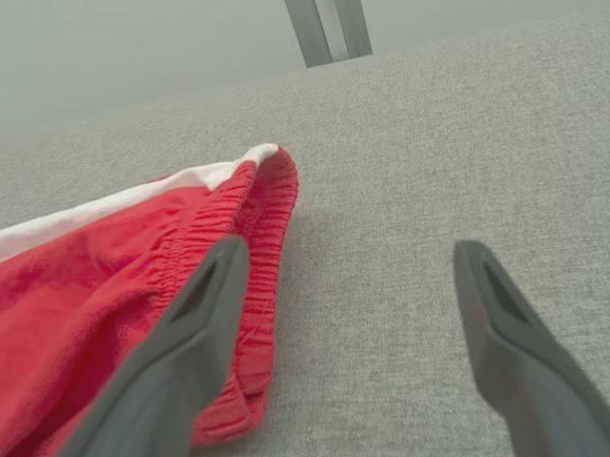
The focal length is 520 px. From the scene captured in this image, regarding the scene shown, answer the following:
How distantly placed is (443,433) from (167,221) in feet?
0.380

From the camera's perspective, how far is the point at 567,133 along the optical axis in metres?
0.235

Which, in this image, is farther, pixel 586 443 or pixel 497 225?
pixel 497 225

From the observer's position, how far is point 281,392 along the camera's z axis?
182 millimetres

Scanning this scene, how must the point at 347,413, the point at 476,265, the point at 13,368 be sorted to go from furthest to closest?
the point at 13,368 → the point at 347,413 → the point at 476,265

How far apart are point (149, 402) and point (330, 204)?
18.1cm

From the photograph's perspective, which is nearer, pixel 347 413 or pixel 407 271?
pixel 347 413

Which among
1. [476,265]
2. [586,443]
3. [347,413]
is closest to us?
[586,443]

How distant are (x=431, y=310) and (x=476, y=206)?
2.22 inches

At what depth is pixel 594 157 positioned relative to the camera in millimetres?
219

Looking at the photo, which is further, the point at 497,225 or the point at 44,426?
the point at 497,225

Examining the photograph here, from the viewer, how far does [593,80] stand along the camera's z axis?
26.5cm

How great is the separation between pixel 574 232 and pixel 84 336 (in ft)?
0.576

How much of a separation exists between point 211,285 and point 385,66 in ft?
1.009

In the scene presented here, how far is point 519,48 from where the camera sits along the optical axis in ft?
1.061

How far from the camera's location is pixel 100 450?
0.212ft

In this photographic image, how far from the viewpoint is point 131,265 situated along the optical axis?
180mm

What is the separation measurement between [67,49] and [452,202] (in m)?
0.703

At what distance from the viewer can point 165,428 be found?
0.071 meters

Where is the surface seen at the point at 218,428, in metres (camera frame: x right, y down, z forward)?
(-0.025, 0.059, 0.157)

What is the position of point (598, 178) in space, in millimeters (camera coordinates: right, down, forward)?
(122, -21, 208)

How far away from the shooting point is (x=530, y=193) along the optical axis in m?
0.213

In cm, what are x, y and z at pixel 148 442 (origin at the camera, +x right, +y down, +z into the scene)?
(-2.0, 2.7, 6.8)
